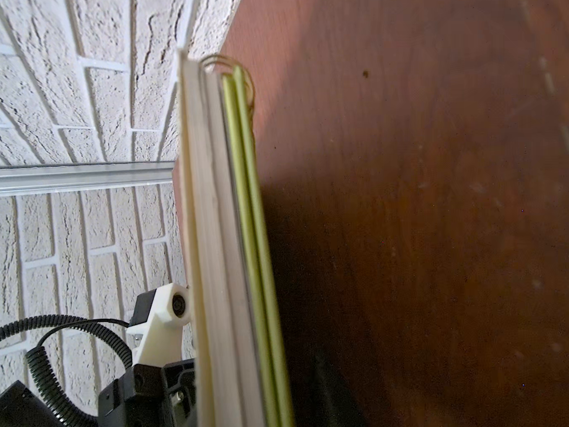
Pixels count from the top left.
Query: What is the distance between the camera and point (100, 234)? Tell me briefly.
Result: The range from the camera to point (100, 234) is 20.7 in.
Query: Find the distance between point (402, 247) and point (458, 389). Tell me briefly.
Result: A string stretched from point (402, 247) to point (458, 389) would measure 1.6 in.
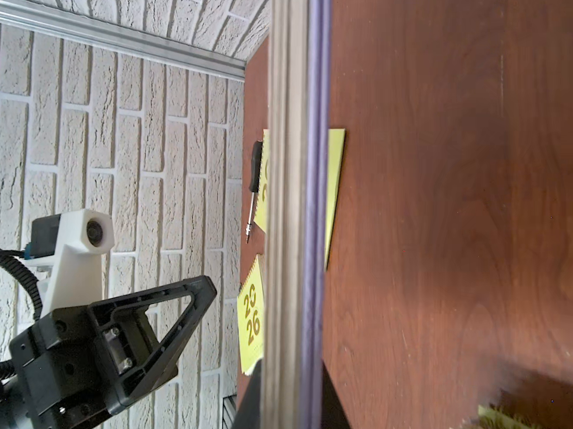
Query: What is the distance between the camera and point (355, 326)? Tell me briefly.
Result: The range from the camera to point (355, 326) is 11.3 in.
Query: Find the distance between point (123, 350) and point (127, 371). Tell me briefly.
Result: A string stretched from point (123, 350) to point (127, 371) would measure 0.6 in.
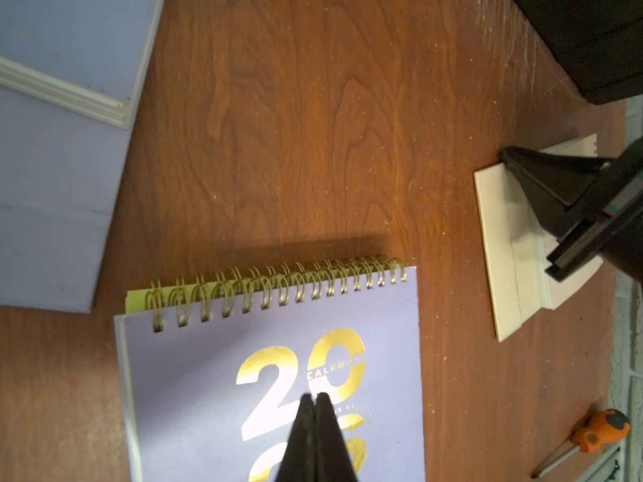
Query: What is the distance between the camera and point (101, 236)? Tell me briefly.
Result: The range from the camera to point (101, 236) is 4.4 in.
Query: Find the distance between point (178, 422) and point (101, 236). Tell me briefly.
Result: A string stretched from point (178, 422) to point (101, 236) would measure 3.1 in.
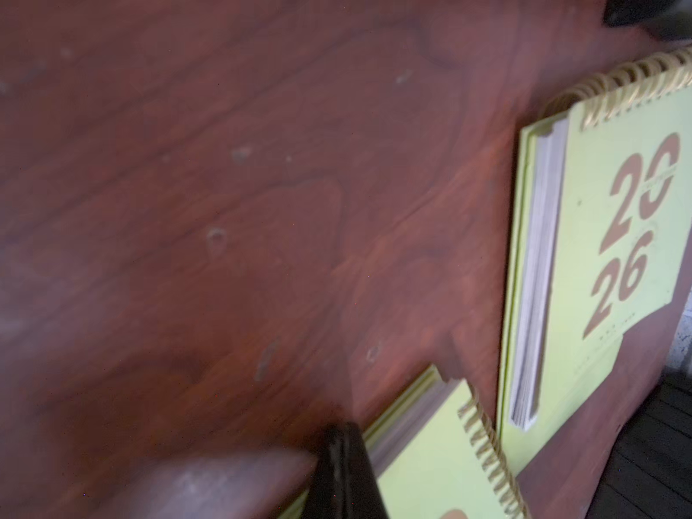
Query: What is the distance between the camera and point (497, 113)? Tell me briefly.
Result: The range from the camera to point (497, 113) is 3.5 in.
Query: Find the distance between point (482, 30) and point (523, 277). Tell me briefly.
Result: A string stretched from point (482, 30) to point (523, 277) would measure 3.1 in.
